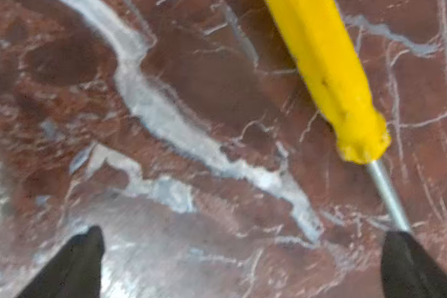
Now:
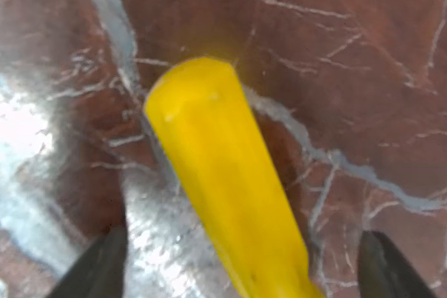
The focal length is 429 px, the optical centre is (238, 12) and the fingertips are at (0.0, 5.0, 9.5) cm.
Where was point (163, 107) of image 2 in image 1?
out of view
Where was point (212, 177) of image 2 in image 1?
[307, 5]
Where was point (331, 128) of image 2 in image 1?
out of view
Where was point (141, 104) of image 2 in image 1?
out of view
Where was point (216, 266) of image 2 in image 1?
[291, 123]
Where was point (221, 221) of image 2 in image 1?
[315, 39]
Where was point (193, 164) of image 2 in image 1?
out of view
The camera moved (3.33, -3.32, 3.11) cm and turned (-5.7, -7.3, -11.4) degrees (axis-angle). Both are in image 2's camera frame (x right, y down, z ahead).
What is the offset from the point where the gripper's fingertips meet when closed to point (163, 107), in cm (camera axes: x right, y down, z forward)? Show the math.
Match in image 1: out of view, so can't triangulate
Estimated depth: about 7.5 cm
Right of the camera = (x - centre x) * depth / focal length = (163 - 238) * 7.5 / 429 = -1.3 cm
Down from the camera = (y - centre y) * depth / focal length = (107 - 12) * 7.5 / 429 = 1.7 cm
From the fingertips = (right, down, depth) - fingertips = (-1.3, 1.7, 7.5) - (0.0, 5.0, 9.5) = (-1.3, -3.3, -2.0) cm
Is that point where the fingertips would close? no
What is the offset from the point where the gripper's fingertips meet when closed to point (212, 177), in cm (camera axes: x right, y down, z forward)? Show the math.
Match in image 1: (307, 5)
Lens distortion: small
With the camera's turn undone = (307, 5) rotated by (5.7, 7.3, 11.4) degrees = (369, -19)
Disparity in y = -19 - 177 = -196 px
Pixels from centre = -19 - 12 = -31 px
Depth = (focal length * move down - pixels from centre * move ahead) / disparity = (429 * (-3.32) - (-31) * 3.11) / (-196) = (-1424.28 - (-96.41)) / (-196) = -1327.87 / (-196) = 6.8 cm
Right of the camera: about -0.4 cm
Down from the camera: about 2.4 cm
From the fingertips = (right, down, depth) - fingertips = (-0.4, 2.4, 6.8) - (0.0, 5.0, 9.5) = (-0.4, -2.6, -2.7) cm
Is that point where the fingertips would close? no
